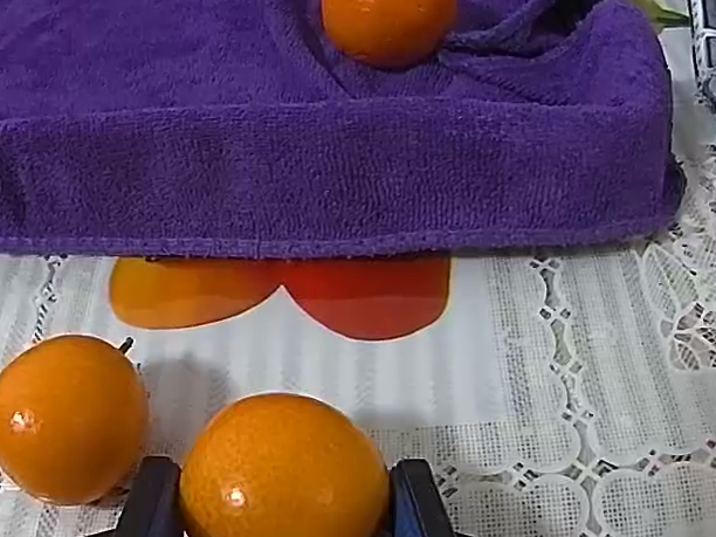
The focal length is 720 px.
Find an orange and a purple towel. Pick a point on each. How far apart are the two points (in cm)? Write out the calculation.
Orange: at (280, 483), depth ≈ 10.4 cm
Purple towel: at (130, 77), depth ≈ 23.8 cm
Gap in the image plane ≈ 11.6 cm
Depth gap = 23.8 − 10.4 = 13.4 cm
Straight-line distance = √(gap in the image plane² + depth gap²) = √(11.6² + 13.4²) = 17.7 cm
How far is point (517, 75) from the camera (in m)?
0.195
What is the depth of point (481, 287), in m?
0.161
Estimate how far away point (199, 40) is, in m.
0.247
